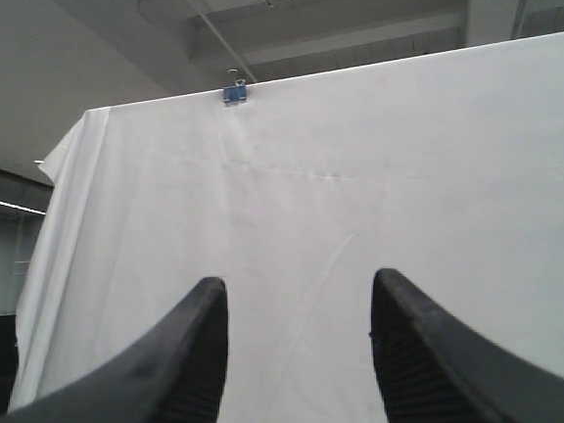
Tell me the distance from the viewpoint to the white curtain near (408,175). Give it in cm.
88.3 cm
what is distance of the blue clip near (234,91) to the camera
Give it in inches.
42.4 in
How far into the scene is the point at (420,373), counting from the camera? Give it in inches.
3.3 in
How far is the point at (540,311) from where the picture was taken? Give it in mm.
746 mm
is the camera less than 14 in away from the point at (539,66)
no
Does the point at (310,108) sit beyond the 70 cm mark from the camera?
yes
